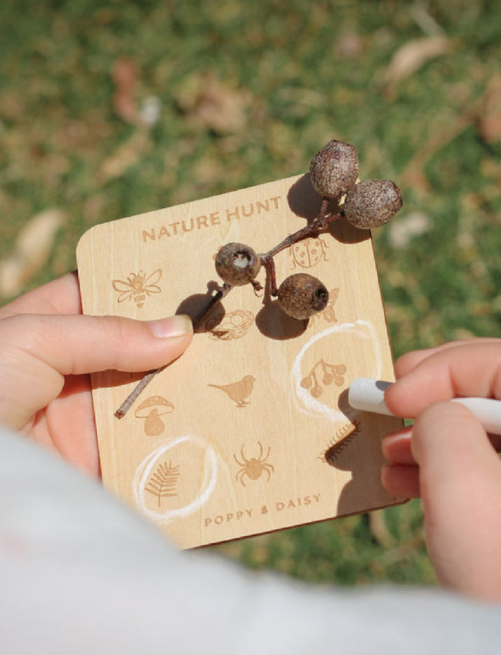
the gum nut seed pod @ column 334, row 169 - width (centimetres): 1.8
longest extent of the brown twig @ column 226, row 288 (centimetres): 11.5
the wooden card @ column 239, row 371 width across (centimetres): 11.9
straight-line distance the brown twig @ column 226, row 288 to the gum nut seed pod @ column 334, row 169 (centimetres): 6.2
